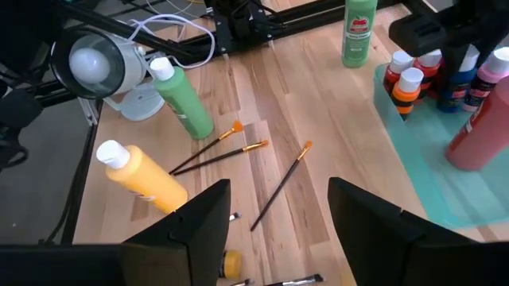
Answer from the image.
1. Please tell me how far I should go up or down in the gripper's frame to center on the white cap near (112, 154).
5.9 cm down
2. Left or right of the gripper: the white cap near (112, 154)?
Left
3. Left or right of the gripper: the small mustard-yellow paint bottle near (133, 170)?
Left
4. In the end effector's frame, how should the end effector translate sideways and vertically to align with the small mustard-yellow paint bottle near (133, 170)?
16.3 cm left / 8.3 cm down
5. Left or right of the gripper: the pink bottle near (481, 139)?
Right
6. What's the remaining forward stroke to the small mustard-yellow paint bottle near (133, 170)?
17.9 cm
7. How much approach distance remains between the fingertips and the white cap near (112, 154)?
17.2 cm
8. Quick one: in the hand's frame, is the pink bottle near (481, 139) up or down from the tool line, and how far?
4.7 cm down
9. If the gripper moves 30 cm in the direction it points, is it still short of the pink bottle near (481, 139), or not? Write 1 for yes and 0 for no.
0
